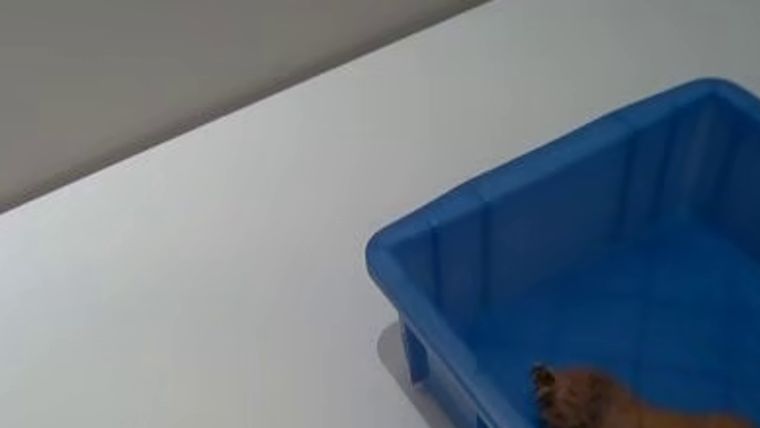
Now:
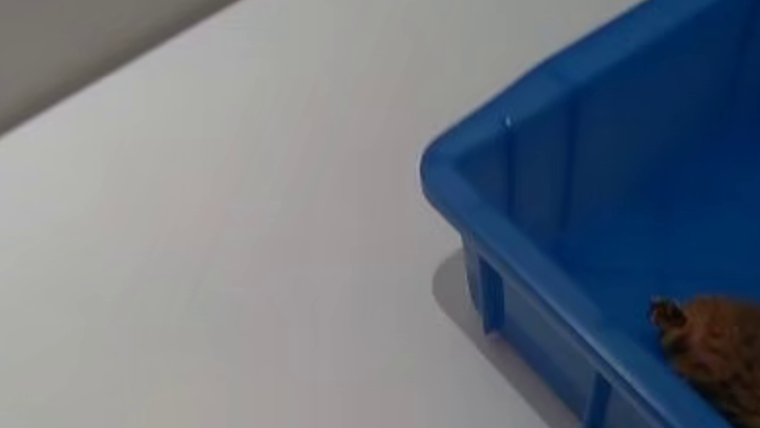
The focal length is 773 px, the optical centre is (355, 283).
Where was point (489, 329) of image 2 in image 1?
[415, 380]
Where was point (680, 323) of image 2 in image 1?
[550, 383]
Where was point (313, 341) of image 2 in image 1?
[280, 376]
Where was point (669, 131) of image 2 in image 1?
[567, 242]
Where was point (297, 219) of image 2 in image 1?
[279, 282]
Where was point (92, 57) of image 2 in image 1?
[130, 137]
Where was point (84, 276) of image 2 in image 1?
[106, 311]
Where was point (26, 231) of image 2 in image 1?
[63, 271]
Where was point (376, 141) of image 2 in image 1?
[348, 227]
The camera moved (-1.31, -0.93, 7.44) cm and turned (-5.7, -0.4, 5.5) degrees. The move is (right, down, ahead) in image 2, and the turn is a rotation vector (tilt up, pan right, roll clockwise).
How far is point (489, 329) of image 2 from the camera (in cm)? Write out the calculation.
Same point in image 1: (415, 380)
Lens distortion: small
With the camera's turn undone = (415, 380) rotated by (5.7, 0.4, -5.5) degrees = (425, 296)
Disparity in x = 425 − 489 = -64 px
Pixels from centre = 425 − 355 = 70 px
Depth = (focal length × move right − pixels from centre × move ahead) ÷ disparity = (773 × (-1.31) − 70 × 7.44) ÷ (-64) = (-1012.63 − 520.8) ÷ (-64) = -1533.43 ÷ (-64) = 24.0 cm
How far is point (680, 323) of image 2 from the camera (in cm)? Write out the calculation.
Same point in image 1: (550, 383)
Lens distortion: small
With the camera's turn undone = (550, 383) rotated by (5.7, 0.4, -5.5) degrees = (559, 287)
Disparity in x = 559 − 680 = -121 px
Pixels from centre = 559 − 355 = 204 px
Depth = (focal length × move right − pixels from centre × move ahead) ÷ disparity = (773 × (-1.31) − 204 × 7.44) ÷ (-121) = (-1012.63 − 1517.76) ÷ (-121) = -2530.39 ÷ (-121) = 20.9 cm
